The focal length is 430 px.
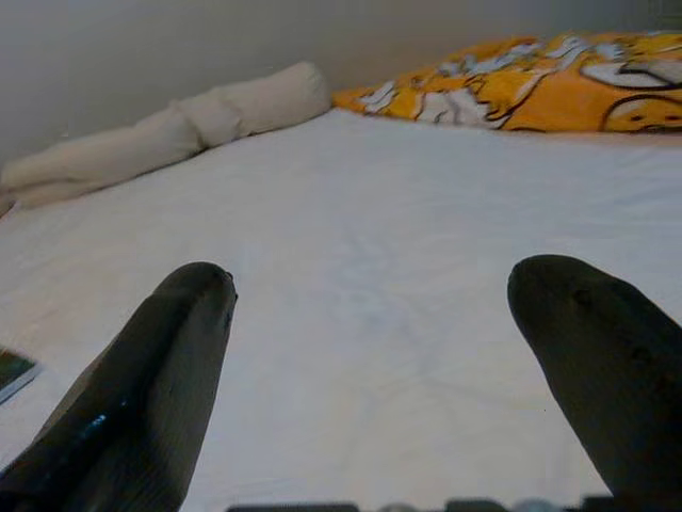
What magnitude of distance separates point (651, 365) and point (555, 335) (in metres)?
0.02

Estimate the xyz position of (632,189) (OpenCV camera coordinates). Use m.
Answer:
(0.286, -0.063, 0.424)

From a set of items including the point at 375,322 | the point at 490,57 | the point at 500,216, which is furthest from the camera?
the point at 490,57

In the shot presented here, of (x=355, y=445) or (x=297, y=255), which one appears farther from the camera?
(x=297, y=255)

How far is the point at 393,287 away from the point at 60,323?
0.38 metres

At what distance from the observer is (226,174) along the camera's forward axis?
85.1 cm

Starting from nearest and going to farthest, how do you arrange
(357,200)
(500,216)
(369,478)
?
(369,478), (500,216), (357,200)

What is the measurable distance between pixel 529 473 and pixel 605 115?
1.613 ft

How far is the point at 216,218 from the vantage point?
65.8 cm

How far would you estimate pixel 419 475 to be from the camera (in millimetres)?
236

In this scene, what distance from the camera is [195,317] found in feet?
0.26

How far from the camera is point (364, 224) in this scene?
0.51 meters

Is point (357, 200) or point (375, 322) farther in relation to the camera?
point (357, 200)

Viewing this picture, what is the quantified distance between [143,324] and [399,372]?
0.25 meters

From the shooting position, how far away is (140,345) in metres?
0.07

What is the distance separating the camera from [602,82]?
1.756 ft

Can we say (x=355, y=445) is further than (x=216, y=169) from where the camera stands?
No

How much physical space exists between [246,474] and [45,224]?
850mm

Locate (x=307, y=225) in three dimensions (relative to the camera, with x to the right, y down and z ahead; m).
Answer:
(-0.042, -0.036, 0.551)

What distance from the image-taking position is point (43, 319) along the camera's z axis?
51.3 centimetres

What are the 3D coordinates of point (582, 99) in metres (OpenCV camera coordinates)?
(0.316, -0.201, 0.564)

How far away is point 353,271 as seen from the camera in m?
0.43

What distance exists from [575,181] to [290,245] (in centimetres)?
32.4
